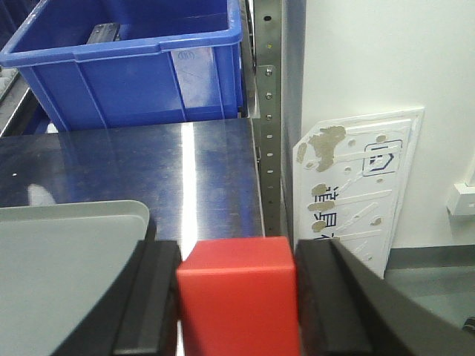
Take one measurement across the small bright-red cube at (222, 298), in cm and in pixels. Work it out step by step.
Real size ≈ 3.1 cm
Opposite edges: (180, 301), (298, 295)
Apparent size = sqrt((298 - 180)^2 + (301 - 295)^2) = 118 px
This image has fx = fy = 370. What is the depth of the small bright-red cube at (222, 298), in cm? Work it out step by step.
Distance = focal length * real size / apparent size = 370 * 3.1 / 118 = 9.7 cm
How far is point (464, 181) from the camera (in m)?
0.982
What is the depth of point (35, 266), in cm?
37.7
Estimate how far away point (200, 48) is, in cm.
51.7
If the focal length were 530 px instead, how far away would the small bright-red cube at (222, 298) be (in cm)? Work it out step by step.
Distance = focal length * real size / apparent size = 530 * 3.1 / 118 = 13.9 cm
